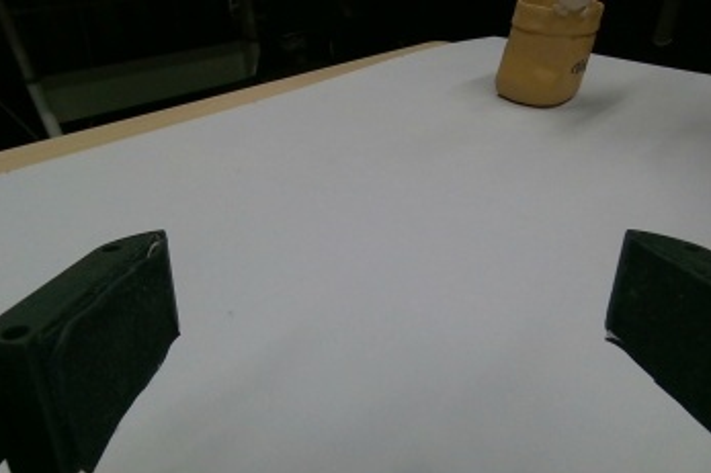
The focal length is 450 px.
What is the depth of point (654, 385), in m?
0.17
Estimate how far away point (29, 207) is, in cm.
26.7
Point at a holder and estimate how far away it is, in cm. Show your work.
Position in the image: (548, 52)
Edge pixels: (508, 38), (587, 60)
Span in the image = √((587 − 508)² + (60 − 38)²) = 82 px
Actual span ≈ 6.9 cm
Depth = focal length × actual span / span in the image = 450 × 6.9 / 82 = 37.9 cm
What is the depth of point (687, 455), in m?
0.14
